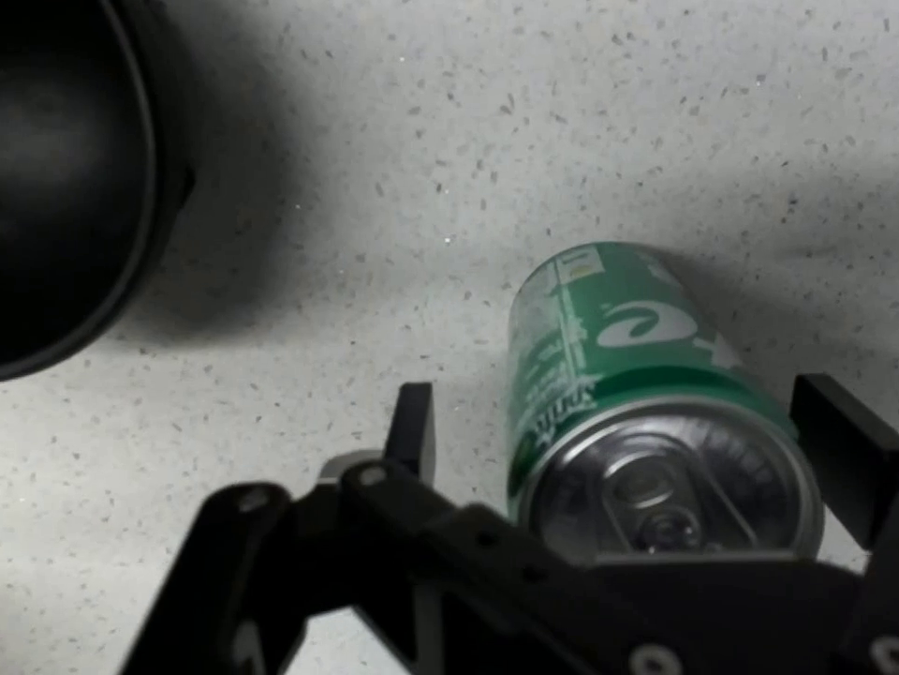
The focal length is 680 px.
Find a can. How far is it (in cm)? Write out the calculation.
Location: (659, 470)
Opposite edges: (507, 405), (770, 397)
Apparent span = √((770 - 507)² + (405 - 397)²) = 263 px
Real span ≈ 5.2 cm
Depth = focal length × real span / apparent span = 680 × 5.2 / 263 = 13.4 cm
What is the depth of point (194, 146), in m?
0.20
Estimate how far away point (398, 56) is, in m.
0.19
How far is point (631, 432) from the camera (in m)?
0.12
